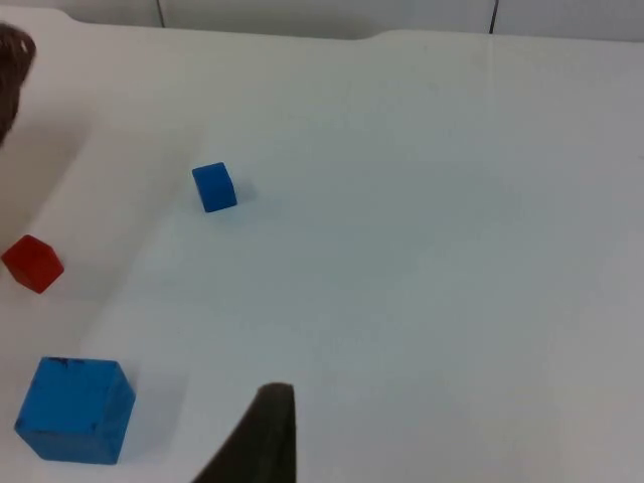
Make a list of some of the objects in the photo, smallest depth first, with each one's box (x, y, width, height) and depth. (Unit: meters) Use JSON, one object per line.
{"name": "small blue cube", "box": [14, 357, 121, 107], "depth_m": 0.371}
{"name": "red cube", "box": [0, 234, 64, 60], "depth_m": 0.470}
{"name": "small blue cube", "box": [192, 163, 45, 49], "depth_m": 0.522}

